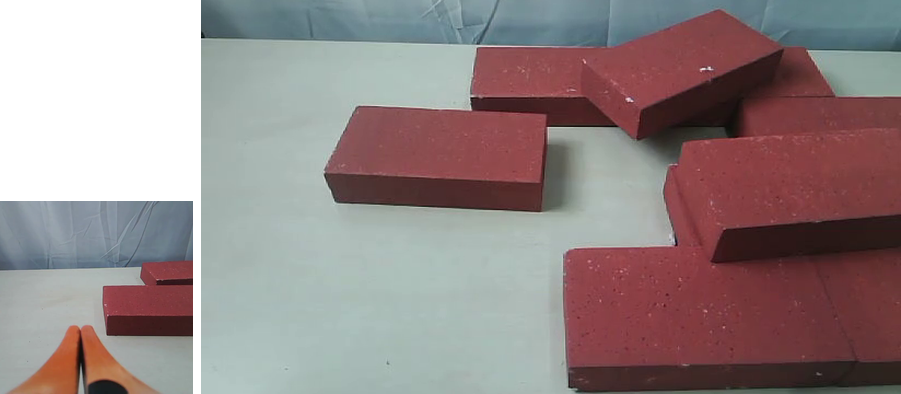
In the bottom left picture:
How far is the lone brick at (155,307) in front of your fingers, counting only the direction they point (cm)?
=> 25.1
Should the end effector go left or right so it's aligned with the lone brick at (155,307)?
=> right
